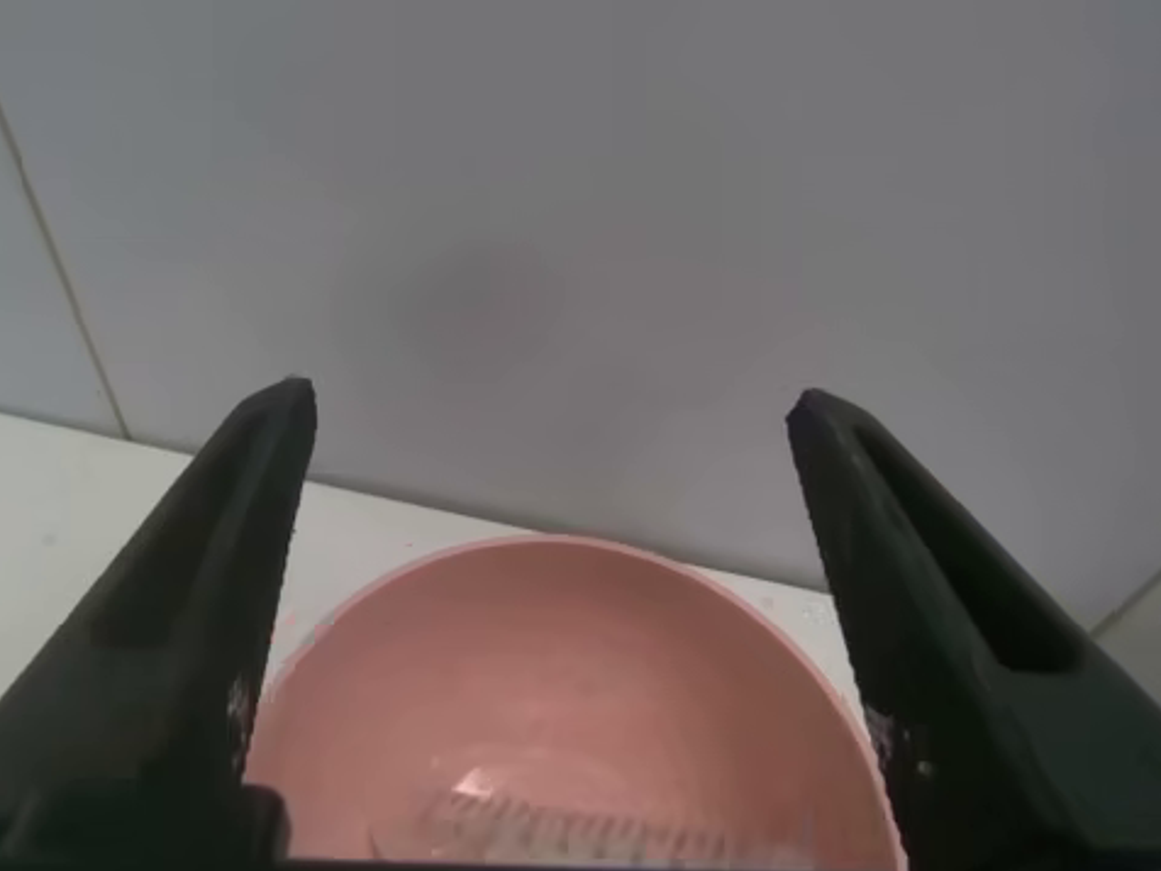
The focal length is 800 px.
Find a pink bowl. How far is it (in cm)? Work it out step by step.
Pixel: (547, 669)
Endpoints: (573, 808), (580, 539)
Span in the image = √((580 - 573)² + (808 - 539)²) = 269 px
Physical span ≈ 7.8 cm
Depth = focal length × physical span / span in the image = 800 × 7.8 / 269 = 23.2 cm
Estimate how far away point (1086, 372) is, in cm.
22.2
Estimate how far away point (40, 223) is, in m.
0.28
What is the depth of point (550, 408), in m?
0.28
